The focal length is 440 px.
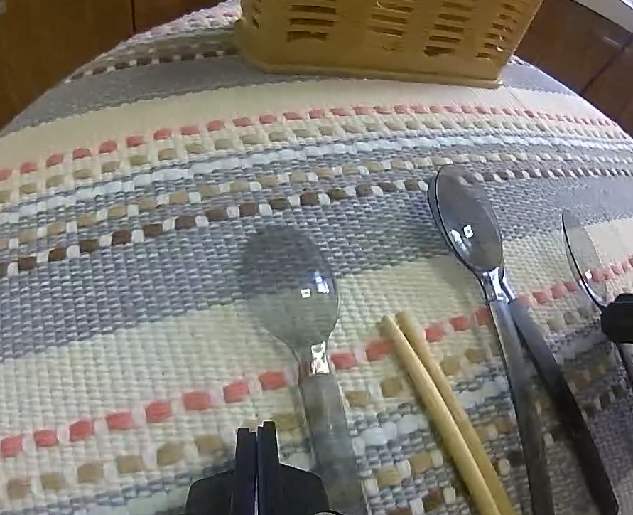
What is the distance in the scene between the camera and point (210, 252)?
0.160 m

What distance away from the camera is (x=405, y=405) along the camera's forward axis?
0.142m

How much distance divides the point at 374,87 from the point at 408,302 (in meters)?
0.143

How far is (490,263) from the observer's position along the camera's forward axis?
17.7cm

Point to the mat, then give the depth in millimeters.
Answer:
(86, 302), 138 millimeters

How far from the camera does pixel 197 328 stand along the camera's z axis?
142 mm

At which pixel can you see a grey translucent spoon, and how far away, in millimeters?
(302, 302), 155 millimeters

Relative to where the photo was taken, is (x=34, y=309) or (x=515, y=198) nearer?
(x=34, y=309)

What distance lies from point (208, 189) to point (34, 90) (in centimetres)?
28.2

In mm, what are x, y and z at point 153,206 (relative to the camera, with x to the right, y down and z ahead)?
(-65, -22, 166)

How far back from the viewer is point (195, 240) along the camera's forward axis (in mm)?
161

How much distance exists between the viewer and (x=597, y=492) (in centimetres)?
13.7

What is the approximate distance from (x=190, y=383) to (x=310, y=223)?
0.080m

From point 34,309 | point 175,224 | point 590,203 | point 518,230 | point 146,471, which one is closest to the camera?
point 146,471

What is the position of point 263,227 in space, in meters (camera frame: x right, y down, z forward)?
(-0.020, -0.012, 0.171)

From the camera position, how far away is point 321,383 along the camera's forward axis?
139mm

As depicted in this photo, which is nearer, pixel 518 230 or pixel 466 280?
pixel 466 280

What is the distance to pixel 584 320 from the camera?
18.5 cm

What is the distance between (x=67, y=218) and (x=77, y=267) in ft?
0.084
